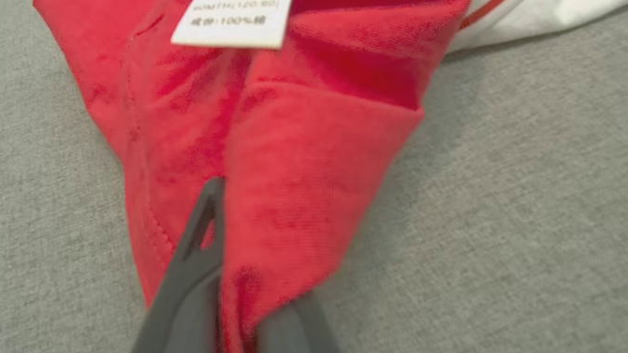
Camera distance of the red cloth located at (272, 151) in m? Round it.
0.09

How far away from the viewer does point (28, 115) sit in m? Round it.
0.18

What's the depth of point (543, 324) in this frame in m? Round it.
0.13

